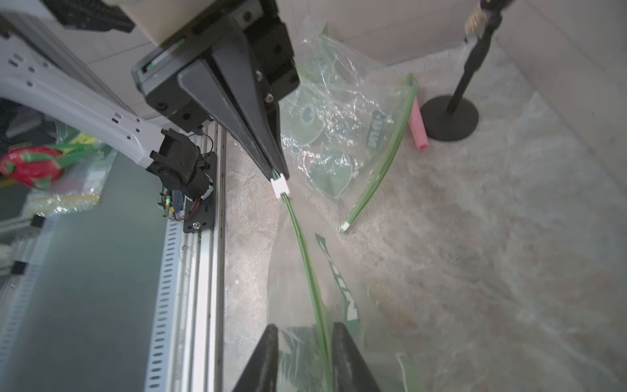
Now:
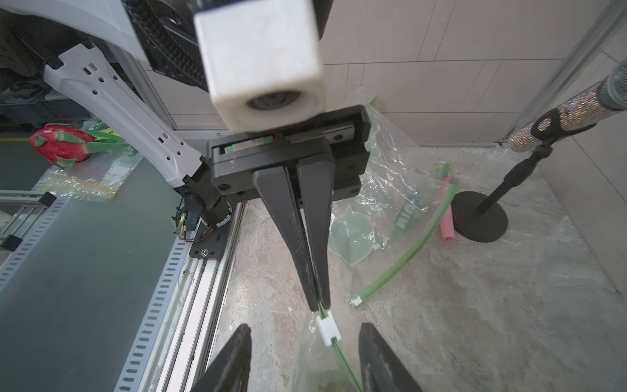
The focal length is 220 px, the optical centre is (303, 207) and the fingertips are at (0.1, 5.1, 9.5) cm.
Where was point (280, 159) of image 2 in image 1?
[196, 53]
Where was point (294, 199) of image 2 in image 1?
[221, 86]
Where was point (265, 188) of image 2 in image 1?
[192, 85]
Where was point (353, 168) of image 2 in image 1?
[279, 51]
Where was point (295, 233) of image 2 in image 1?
[231, 116]
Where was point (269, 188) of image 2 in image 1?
[195, 84]
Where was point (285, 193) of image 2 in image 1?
[211, 84]
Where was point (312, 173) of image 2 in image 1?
[227, 53]
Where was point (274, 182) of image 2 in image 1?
[197, 77]
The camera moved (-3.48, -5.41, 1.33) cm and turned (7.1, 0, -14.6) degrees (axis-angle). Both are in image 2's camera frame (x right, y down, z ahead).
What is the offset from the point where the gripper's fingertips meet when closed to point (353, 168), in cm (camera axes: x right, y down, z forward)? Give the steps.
Match in image 1: (279, 51)
Lens distortion: small, but non-square pixels can throw off triangulation
Depth by eye ≈ 15.9 cm
Right of the camera = (x − centre x) × depth ÷ focal length = (353 − 303) × 15.9 ÷ 220 = 3.6 cm
Down from the camera = (y − centre y) × depth ÷ focal length = (168 − 207) × 15.9 ÷ 220 = -2.8 cm
Offset = (right, down, depth) − fingertips = (3.6, -2.8, 15.9) − (0.1, 5.1, 9.5) = (3.5, -7.9, 6.4) cm
Would closing now pinch that exact spot? no
